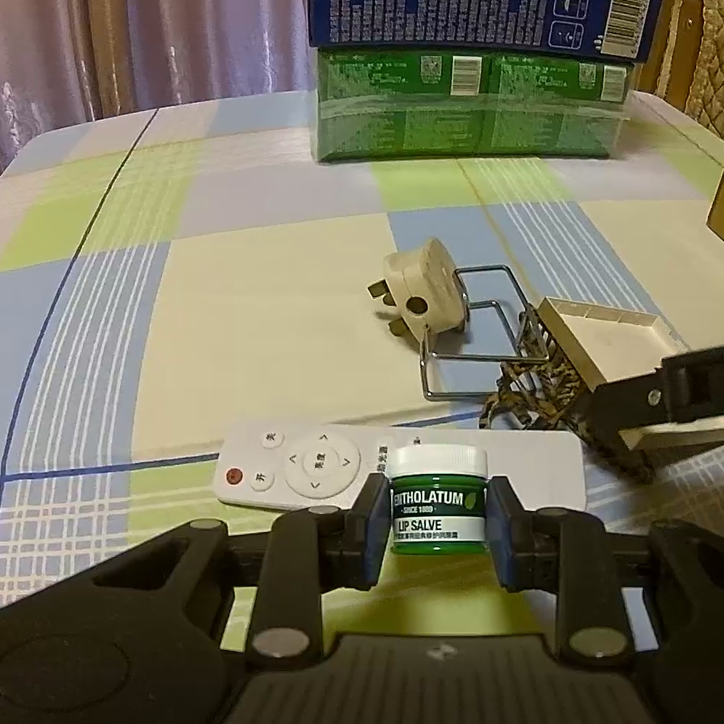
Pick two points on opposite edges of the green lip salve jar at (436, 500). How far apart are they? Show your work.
Physical span ≈ 2.9 cm
Edges: (436, 444), (436, 553)
Span in the image = 553 - 444 = 109 px
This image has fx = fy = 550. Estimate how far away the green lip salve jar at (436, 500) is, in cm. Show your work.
Distance = focal length · physical span / span in the image = 550 · 2.9 / 109 = 14.6 cm
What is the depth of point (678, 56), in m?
0.583
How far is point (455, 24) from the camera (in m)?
0.339
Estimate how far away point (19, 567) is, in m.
0.159
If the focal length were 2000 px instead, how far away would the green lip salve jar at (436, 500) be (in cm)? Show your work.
Distance = focal length · physical span / span in the image = 2000 · 2.9 / 109 = 53.2 cm
